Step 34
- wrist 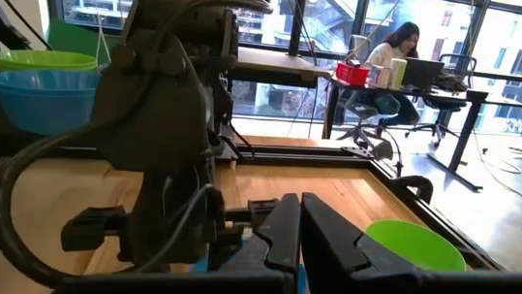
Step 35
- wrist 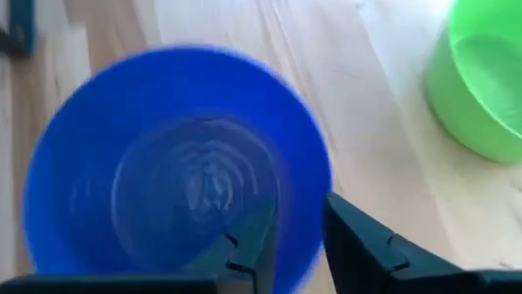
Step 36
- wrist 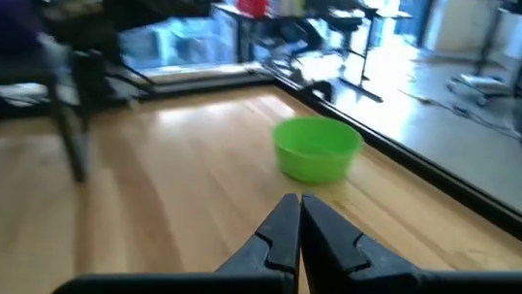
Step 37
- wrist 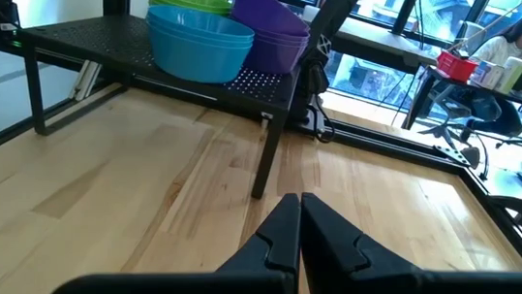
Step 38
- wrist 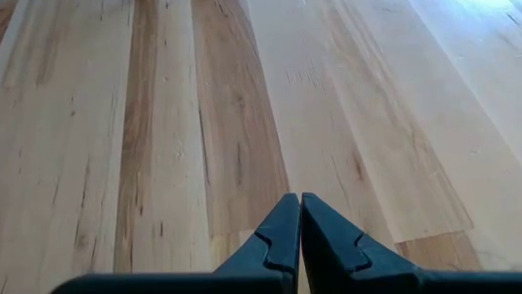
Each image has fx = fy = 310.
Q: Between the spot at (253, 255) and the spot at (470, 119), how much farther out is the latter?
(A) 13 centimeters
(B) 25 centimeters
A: A
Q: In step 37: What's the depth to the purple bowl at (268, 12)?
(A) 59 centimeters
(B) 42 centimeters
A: B
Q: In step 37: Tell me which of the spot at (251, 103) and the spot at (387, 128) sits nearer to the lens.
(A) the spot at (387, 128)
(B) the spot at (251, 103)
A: B
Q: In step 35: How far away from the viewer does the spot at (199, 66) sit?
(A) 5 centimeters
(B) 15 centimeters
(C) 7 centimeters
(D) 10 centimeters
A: B
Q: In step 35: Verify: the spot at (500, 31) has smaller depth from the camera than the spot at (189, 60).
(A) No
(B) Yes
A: A
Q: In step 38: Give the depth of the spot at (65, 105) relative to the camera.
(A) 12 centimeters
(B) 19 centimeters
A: B
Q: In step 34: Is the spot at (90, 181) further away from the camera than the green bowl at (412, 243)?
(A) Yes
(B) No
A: A
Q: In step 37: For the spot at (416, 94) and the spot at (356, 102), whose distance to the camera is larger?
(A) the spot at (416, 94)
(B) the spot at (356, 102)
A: B
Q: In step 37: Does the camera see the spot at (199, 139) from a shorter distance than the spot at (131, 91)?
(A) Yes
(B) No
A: A
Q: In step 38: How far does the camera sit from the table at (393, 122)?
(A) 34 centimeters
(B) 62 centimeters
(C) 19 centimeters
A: C
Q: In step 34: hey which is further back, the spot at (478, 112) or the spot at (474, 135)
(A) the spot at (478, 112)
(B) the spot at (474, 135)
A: B
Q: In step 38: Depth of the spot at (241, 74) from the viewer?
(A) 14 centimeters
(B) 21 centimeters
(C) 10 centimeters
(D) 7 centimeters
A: B
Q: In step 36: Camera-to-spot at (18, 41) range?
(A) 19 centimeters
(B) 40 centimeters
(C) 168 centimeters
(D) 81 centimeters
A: B
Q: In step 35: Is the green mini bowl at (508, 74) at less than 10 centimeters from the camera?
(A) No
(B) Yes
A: A
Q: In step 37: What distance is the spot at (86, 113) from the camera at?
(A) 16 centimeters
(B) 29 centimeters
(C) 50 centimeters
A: C
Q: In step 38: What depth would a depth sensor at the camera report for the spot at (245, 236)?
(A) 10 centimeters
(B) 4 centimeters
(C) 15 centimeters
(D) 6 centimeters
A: C
